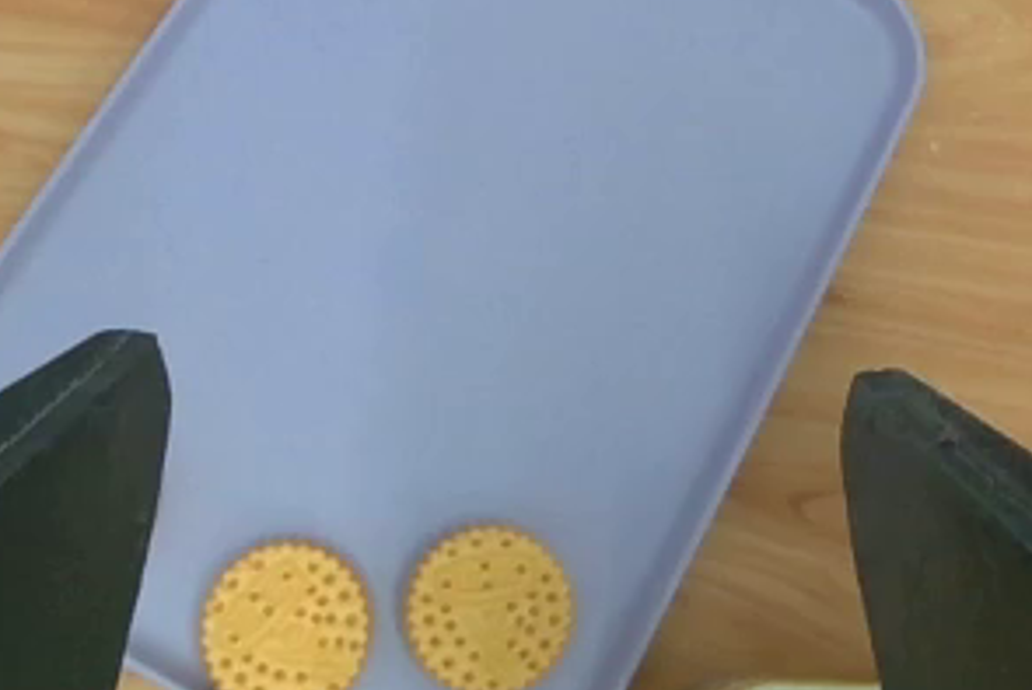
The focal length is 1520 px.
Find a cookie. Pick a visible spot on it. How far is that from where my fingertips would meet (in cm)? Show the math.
Where the fingertips would meet: pixel (498, 386), depth: about 14.9 cm
Cookie: pixel (288, 621), depth: about 42.1 cm
Forward = object depth - fingertip depth = 42.1 - 14.9 = 27.2 cm
Right of the fingertips: about -6.0 cm
Down from the fingertips: about 10.0 cm
Total distance = sqrt(forward^2 + right^2 + down^2) = sqrt(27.2^2 + (-6.0)^2 + 10.0^2) = 29.6 cm
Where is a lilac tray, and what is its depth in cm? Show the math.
Pixel: (463, 180)
Opposite edges: (106, 103), (741, 458)
Size in the image = sqrt((741 - 106)^2 + (458 - 103)^2) = 727 px
Actual size: about 22.4 cm
Distance = focal length * actual size / size in the image = 1520 * 22.4 / 727 = 46.8 cm
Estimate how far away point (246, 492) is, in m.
0.439
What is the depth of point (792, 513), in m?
0.462
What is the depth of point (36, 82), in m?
0.475
